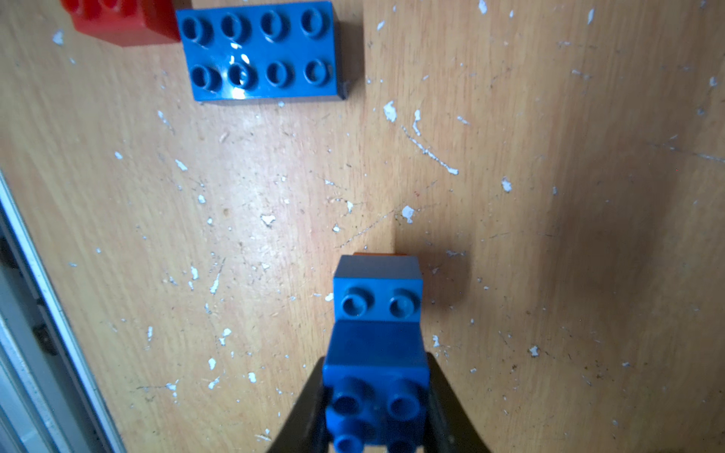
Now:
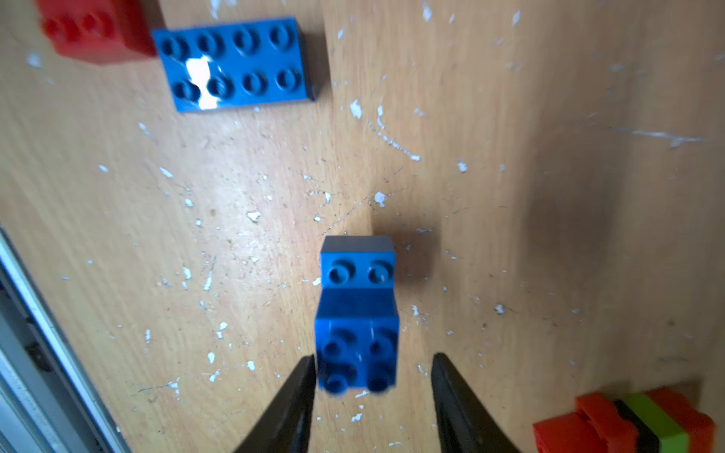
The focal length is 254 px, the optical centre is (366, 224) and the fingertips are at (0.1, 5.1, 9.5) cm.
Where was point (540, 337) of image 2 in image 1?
[579, 389]
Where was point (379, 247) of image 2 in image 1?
[404, 273]
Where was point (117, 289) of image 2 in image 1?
[123, 282]
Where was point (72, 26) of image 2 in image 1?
[92, 2]
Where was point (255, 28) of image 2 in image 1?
[286, 11]
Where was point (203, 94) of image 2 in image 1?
[224, 83]
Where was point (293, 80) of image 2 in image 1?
[323, 74]
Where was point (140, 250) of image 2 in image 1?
[148, 244]
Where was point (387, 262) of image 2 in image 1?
[413, 292]
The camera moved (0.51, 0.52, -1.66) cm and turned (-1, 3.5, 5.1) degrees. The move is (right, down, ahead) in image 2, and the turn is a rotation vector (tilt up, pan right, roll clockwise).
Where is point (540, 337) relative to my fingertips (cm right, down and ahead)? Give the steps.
In image 1: (579, 389)
Lens distortion: small
Corrected for the turn = (579, 389) rotated by (1, -3.5, -5.1) degrees = (564, 357)
Disparity in x = 564 - 540 = 24 px
Pixels from centre = 564 - 366 = 198 px
Depth = (focal length × move right - pixels from centre × move ahead) / disparity = (254 × 0.51 - 198 × (-1.66)) / 24 = (129.54 - (-328.68)) / 24 = 458.22 / 24 = 19.1 cm
Right of the camera ≈ 13.1 cm
Down from the camera ≈ 7.9 cm
From the fingertips = (right, down, depth) - fingertips = (13.1, 7.9, 19.1) - (0.1, 5.1, 9.5) = (13.0, 2.8, 9.6) cm
Would closing now pinch that exact spot? no
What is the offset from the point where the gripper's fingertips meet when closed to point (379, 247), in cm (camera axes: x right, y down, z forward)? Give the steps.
In image 1: (404, 273)
Lens distortion: small
Corrected for the turn = (404, 273) rotated by (1, -3.5, -5.1) degrees = (392, 265)
Disparity in y = 265 - 247 = 18 px
Pixels from centre = 265 - 224 = 41 px
Depth = (focal length × move down - pixels from centre × move ahead) / disparity = (254 × 0.52 - 41 × (-1.66)) / 18 = (132.08 - (-68.06)) / 18 = 200.14 / 18 = 11.1 cm
Right of the camera = (x - centre x) × depth / focal length = (379 - 366) × 11.1 / 254 = 0.6 cm
Down from the camera = (y - centre y) × depth / focal length = (247 - 224) × 11.1 / 254 = 1.0 cm
From the fingertips = (right, down, depth) - fingertips = (0.6, 1.0, 11.1) - (0.1, 5.1, 9.5) = (0.5, -4.1, 1.6) cm
Would closing now pinch that exact spot? no
